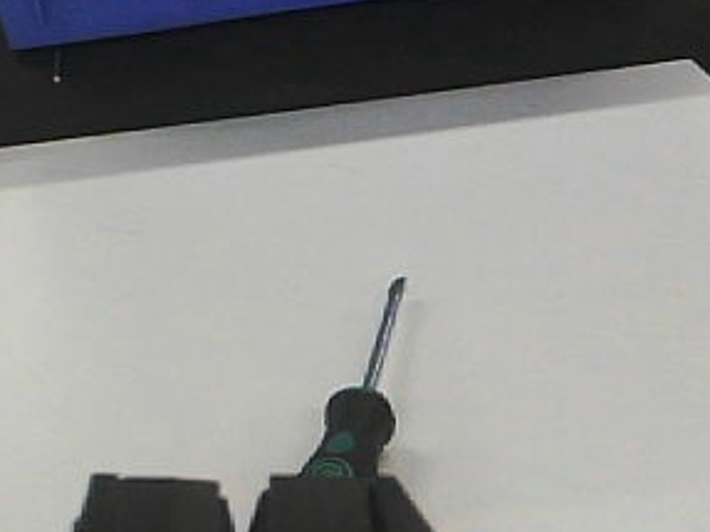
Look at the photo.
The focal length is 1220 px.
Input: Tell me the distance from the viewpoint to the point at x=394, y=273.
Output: 56.5cm.
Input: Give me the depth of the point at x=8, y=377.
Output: 51.3cm.
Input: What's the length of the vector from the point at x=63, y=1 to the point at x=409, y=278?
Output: 32.4cm.
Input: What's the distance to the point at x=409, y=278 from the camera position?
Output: 55.9cm.
